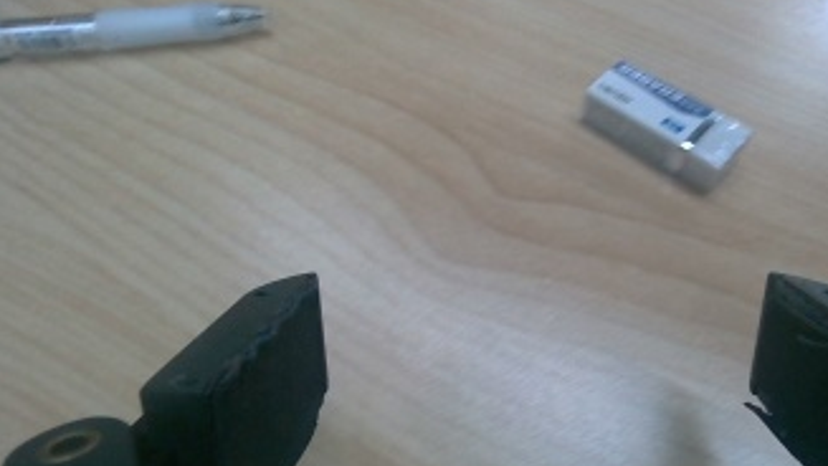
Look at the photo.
Which side of the small white eraser near (659, 125), left or right as the camera sees it, would you poke so that it slides farther from the pen near (138, 26)?
Answer: Left.
Turn the image a quarter turn counterclockwise. Which of the pen near (138, 26) or the small white eraser near (659, 125) would then be further left?
Answer: The pen.
If the small white eraser near (659, 125) were pushed a little toward the right edge of the frame, would it get farther from the centre?
Answer: Yes.
A horizontal line sweeps up the photo from the bottom edge. Which of the small white eraser near (659, 125) or the pen near (138, 26) does it touch first?
Answer: The small white eraser.
